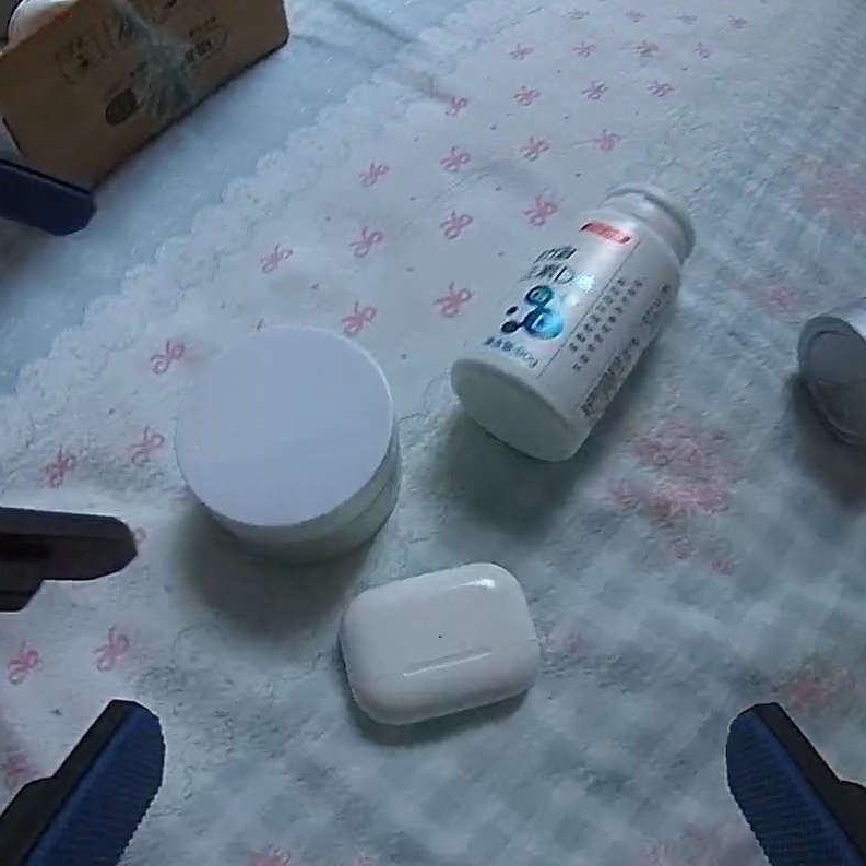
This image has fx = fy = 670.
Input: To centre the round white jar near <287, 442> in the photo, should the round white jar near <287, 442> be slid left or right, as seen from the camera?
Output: right
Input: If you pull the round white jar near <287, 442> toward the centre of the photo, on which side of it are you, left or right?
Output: right
